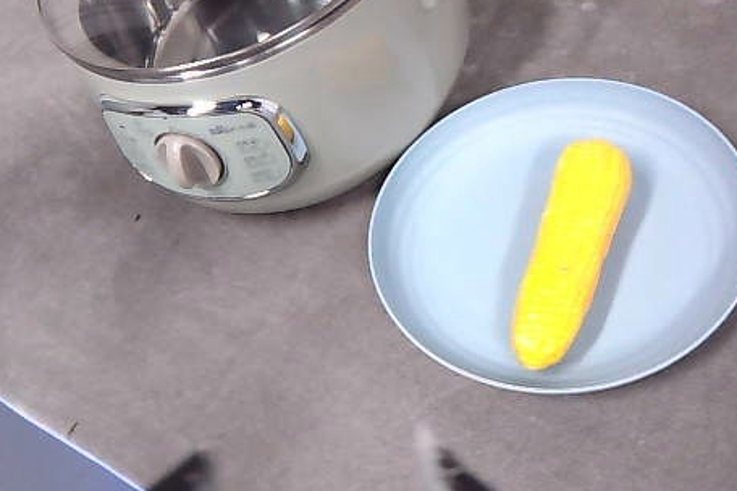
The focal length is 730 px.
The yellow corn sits 37.7 centimetres from the camera.
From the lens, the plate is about 43.7 centimetres away.
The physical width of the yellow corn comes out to 3.4 centimetres.
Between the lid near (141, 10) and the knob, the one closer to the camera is the knob.
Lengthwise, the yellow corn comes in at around 12.9 centimetres.
